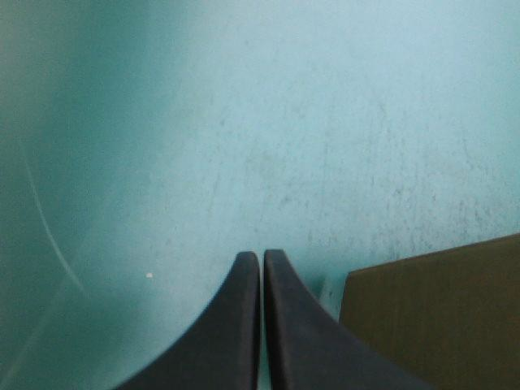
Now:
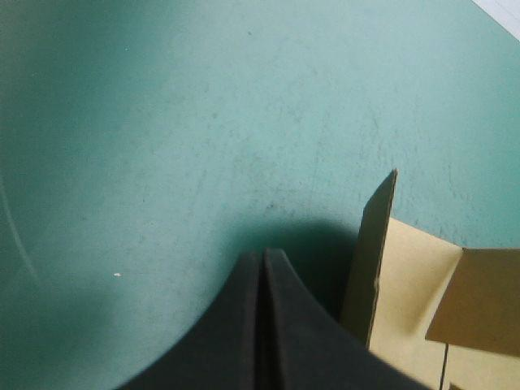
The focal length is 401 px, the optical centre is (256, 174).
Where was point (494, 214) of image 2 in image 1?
[519, 181]
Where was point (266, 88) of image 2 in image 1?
[269, 89]
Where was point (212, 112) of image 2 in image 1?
[219, 119]
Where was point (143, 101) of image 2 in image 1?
[155, 119]
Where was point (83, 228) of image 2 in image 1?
[115, 237]
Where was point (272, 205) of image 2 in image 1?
[286, 198]
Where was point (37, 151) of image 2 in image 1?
[68, 175]
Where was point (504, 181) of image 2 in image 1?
out of view
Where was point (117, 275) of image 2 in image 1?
[149, 275]
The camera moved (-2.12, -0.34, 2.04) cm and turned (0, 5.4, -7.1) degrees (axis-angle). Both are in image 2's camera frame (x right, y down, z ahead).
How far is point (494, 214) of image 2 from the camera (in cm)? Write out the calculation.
Match in image 1: (519, 181)
Lens distortion: small
Without the rotation = (519, 181) rotated by (0, -5.4, 7.1) degrees = (465, 209)
Shift in x = 465 - 494 = -29 px
Pixels from centre = 465 - 256 = 209 px
Depth = (focal length · move right - pixels from centre · move ahead) / shift = (401 · (-2.12) - 209 · 2.04) / (-29) = (-850.12 - 426.36) / (-29) = -1276.48 / (-29) = 44.0 cm
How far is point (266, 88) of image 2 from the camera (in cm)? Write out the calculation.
Match in image 1: (269, 89)
Lens distortion: small
Without the rotation = (269, 89) rotated by (0, -5.4, 7.1) degrees = (242, 89)
Shift in x = 242 - 266 = -24 px
Pixels from centre = 242 - 256 = -14 px
Depth = (focal length · move right - pixels from centre · move ahead) / shift = (401 · (-2.12) - (-14) · 2.04) / (-24) = (-850.12 - (-28.56)) / (-24) = -821.56 / (-24) = 34.2 cm
